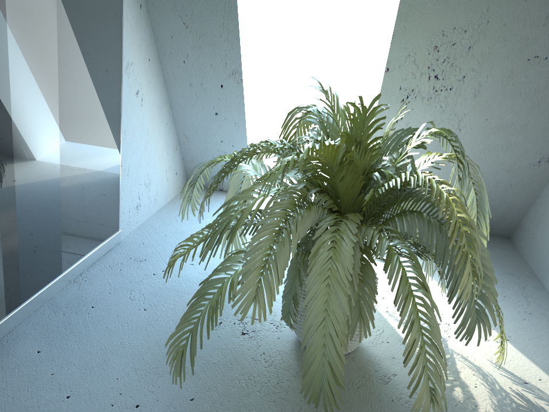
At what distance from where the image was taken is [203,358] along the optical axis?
5.45 ft

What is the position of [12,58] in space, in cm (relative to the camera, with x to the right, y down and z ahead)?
(-75, -42, 148)

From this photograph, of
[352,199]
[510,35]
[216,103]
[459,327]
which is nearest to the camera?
[459,327]

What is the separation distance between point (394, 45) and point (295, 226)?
120cm

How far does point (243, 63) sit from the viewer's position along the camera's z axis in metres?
2.50

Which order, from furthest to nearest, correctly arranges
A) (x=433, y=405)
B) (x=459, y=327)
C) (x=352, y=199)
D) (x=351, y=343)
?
(x=351, y=343), (x=352, y=199), (x=459, y=327), (x=433, y=405)

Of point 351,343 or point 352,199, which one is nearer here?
point 352,199

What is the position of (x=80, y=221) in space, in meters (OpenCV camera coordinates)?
(-0.76, 0.06, 2.03)

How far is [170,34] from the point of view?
2.41 m

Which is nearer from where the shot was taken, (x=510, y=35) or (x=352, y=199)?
(x=352, y=199)

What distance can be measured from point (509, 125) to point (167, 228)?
1.73m

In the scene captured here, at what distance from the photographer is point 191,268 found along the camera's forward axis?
7.39 ft

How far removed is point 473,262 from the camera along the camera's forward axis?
1.30m

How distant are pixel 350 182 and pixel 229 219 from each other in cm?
38

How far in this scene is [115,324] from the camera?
70.1 inches

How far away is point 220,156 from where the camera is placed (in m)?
1.90

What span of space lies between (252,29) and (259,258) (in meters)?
1.59

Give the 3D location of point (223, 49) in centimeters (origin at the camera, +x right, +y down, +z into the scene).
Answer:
(-24, -73, 242)

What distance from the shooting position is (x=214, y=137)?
294 cm

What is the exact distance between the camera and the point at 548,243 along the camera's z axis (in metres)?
2.57

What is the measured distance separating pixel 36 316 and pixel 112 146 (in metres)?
0.77

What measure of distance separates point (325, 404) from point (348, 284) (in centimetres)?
33

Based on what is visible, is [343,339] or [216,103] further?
[216,103]
